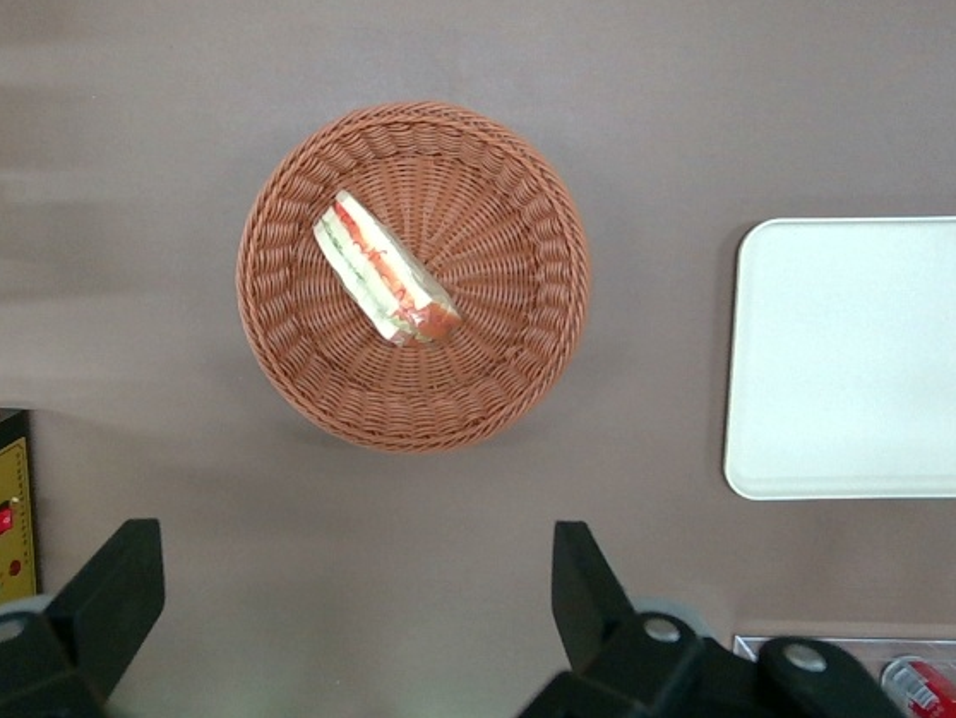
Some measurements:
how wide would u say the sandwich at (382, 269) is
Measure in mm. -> 52 millimetres or so.
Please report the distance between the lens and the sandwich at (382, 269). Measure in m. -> 0.504 metres, roughly.
